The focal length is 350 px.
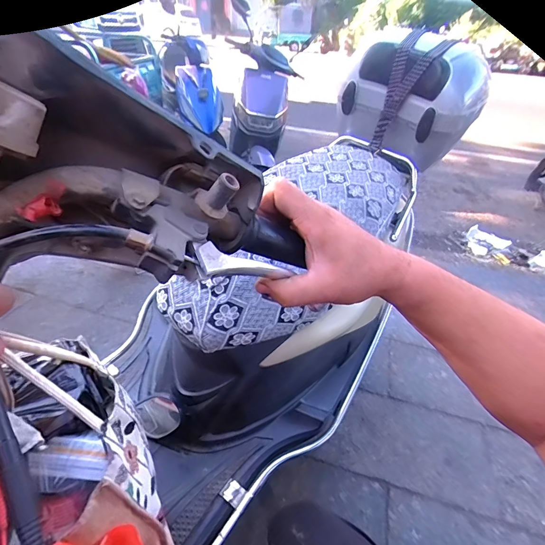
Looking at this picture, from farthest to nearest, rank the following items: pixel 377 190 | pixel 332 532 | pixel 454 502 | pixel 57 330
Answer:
1. pixel 57 330
2. pixel 454 502
3. pixel 377 190
4. pixel 332 532

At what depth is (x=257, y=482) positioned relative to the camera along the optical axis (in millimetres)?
708

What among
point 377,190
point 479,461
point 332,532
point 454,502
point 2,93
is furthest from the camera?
point 479,461

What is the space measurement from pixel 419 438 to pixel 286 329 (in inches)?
31.20

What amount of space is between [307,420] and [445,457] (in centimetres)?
62.4

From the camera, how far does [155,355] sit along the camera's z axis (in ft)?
2.863

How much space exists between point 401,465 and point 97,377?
96.9 centimetres

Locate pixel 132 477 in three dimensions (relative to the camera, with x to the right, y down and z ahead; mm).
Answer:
(-178, 261, 443)

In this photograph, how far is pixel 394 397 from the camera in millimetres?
1266

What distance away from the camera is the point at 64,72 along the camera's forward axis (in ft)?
0.587

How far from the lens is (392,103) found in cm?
91.9

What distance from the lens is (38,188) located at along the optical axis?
8.03 inches

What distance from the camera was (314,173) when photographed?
83.6 cm

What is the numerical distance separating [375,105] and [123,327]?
1.204 meters

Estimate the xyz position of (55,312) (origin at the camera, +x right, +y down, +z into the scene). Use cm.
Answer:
(-90.4, 16.5, 145.7)

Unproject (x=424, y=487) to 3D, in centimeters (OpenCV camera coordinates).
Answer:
(44.1, 62.4, 101.2)

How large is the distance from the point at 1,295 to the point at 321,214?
0.739 feet

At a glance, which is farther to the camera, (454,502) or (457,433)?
(457,433)

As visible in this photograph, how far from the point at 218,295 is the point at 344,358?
40.5 centimetres

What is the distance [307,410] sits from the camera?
77.2 cm

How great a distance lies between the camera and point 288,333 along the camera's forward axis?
0.668m

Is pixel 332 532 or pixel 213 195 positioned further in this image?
pixel 332 532

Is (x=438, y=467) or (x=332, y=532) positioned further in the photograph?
(x=438, y=467)
